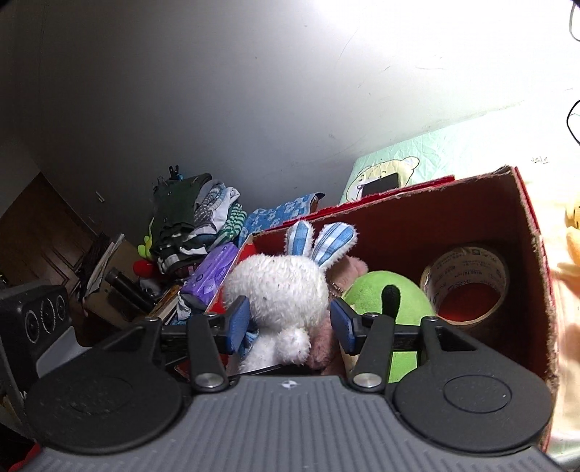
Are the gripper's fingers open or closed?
Open, with the fingers apart.
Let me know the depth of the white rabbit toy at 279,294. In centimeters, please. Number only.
16.6
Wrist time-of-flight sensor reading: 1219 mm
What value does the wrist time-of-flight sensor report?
The wrist time-of-flight sensor reports 1219 mm.
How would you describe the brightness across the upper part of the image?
The upper right is very bright, whereas the upper left is considerably darker.
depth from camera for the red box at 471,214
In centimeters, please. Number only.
18.7
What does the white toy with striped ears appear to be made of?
It appears to be made of soft, fluffy plush fabric.
